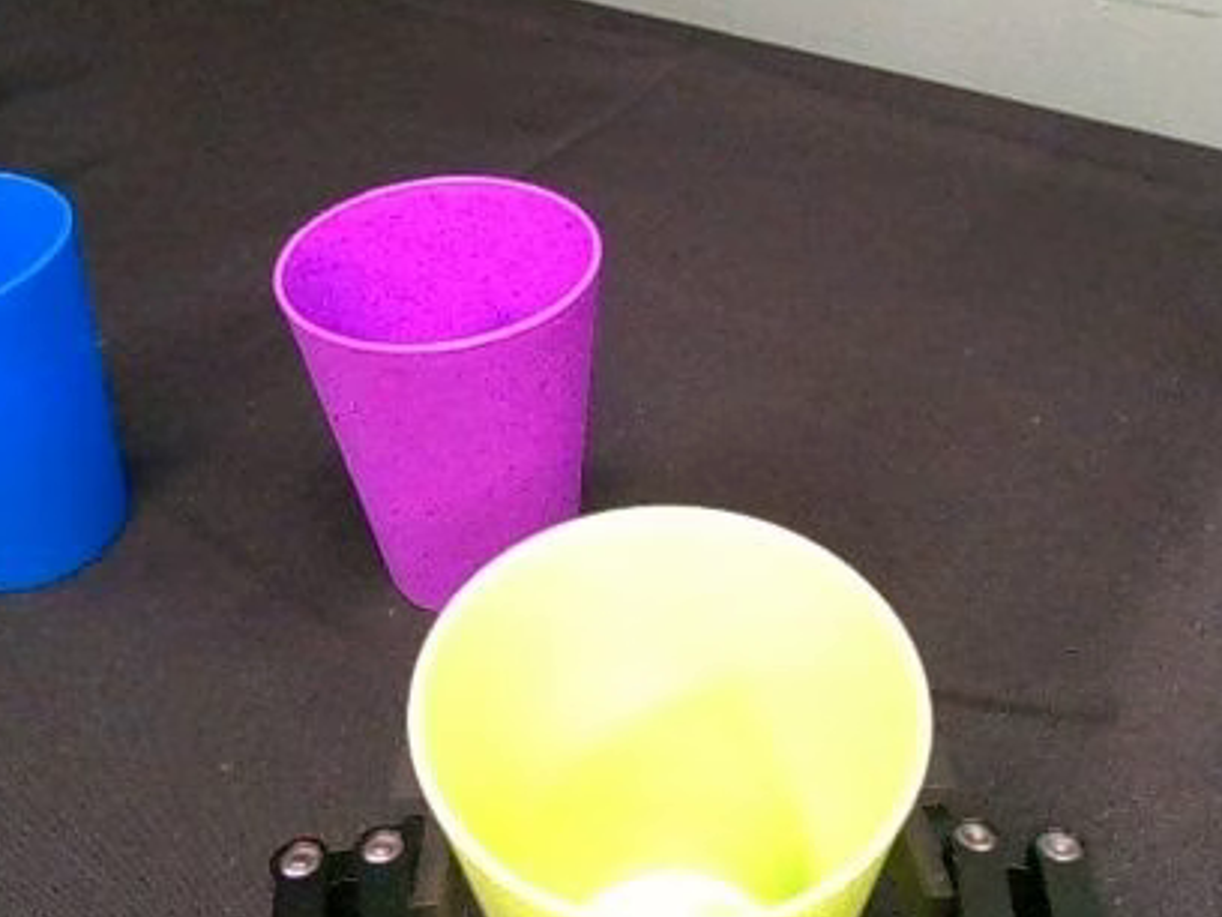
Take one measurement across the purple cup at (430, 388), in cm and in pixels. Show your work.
Real size: about 5.5 cm
Endpoints: (332, 429), (595, 320)
Apparent size = sqrt((595 - 332)^2 + (429 - 320)^2) = 285 px
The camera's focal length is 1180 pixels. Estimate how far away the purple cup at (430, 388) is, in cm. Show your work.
Depth = focal length * real size / apparent size = 1180 * 5.5 / 285 = 22.8 cm
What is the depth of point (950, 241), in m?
0.381
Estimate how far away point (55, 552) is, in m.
0.271
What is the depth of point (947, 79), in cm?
75.8
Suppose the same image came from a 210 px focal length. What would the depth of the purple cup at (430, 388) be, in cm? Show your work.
Depth = focal length * real size / apparent size = 210 * 5.5 / 285 = 4.1 cm
